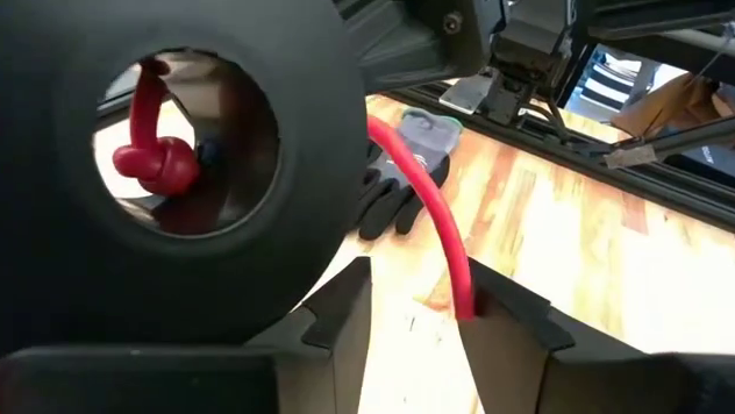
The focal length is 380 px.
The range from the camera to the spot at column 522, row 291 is 3.1 inches.
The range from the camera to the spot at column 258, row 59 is 2.3 inches.
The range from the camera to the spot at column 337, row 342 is 2.4 inches.
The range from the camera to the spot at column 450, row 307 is 11.9 inches.
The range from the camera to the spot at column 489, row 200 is 16.2 inches.
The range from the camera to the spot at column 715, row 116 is 37.8 inches.
